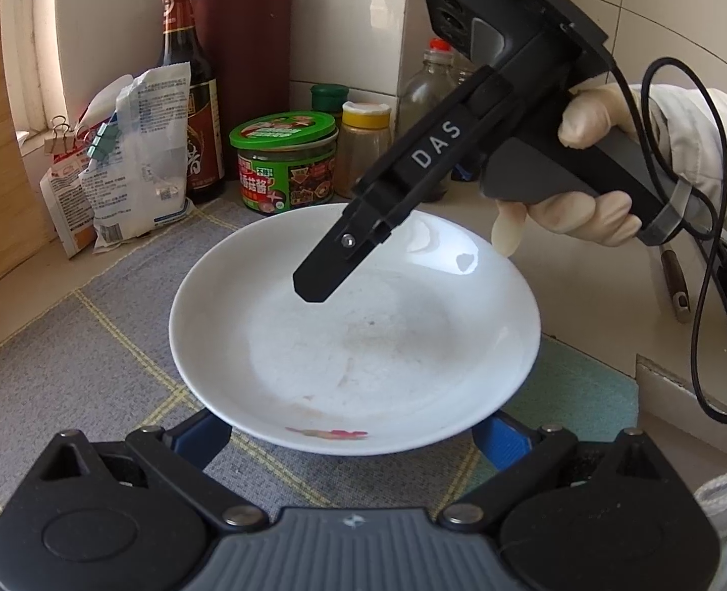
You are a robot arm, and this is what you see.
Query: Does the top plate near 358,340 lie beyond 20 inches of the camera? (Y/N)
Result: N.
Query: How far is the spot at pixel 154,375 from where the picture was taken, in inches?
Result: Approximately 7.9 inches.
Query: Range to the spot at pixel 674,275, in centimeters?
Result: Approximately 32.0 centimeters.
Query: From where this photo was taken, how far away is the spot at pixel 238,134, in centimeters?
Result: Approximately 32.3 centimeters.
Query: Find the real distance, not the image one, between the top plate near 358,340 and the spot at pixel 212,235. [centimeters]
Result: Approximately 21.1 centimeters.
